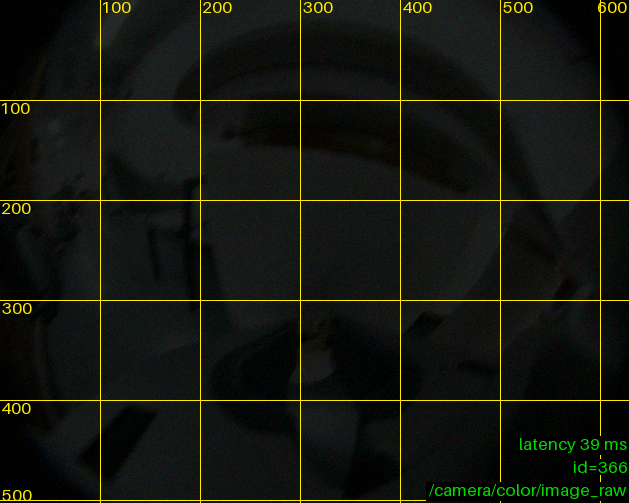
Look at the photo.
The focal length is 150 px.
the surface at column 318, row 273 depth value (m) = 0.103
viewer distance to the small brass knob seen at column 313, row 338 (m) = 0.107
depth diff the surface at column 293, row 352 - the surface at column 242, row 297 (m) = -0.024
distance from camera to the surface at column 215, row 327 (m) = 0.609
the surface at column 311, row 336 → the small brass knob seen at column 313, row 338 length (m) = 0.002
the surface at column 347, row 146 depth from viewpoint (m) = 0.105
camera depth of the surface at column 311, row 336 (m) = 0.108
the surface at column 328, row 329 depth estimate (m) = 0.112
